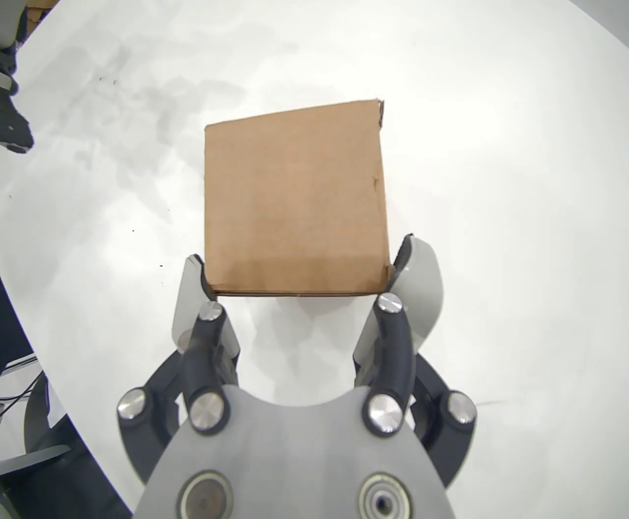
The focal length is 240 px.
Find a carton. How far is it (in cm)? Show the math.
Pixel: (295, 192)
Edges: (289, 111), (300, 296)
Span in pixels = √((300 - 289)² + (296 - 111)²) = 185 px
True span ≈ 8.0 cm
Distance from the camera = focal length × true span / span in pixels = 240 × 8.0 / 185 = 10.4 cm
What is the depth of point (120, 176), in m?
0.21
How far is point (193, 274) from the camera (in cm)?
10.6
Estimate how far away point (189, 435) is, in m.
0.05
